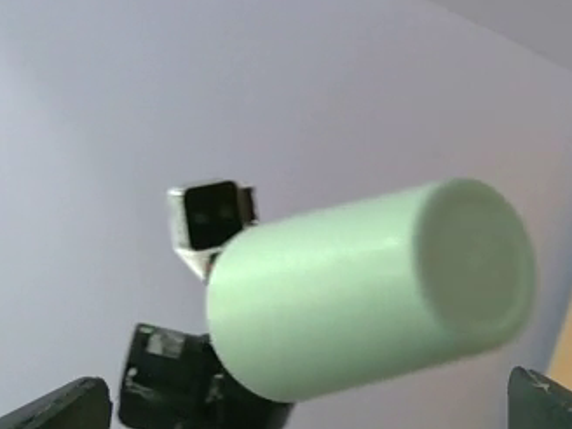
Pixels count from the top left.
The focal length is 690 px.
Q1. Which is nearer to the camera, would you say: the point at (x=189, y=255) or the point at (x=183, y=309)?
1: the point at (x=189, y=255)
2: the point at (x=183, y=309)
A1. 1

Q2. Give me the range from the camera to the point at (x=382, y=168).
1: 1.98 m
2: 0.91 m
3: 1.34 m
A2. 2

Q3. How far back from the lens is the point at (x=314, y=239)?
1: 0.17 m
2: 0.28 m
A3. 2

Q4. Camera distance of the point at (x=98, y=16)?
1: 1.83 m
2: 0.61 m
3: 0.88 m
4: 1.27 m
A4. 3

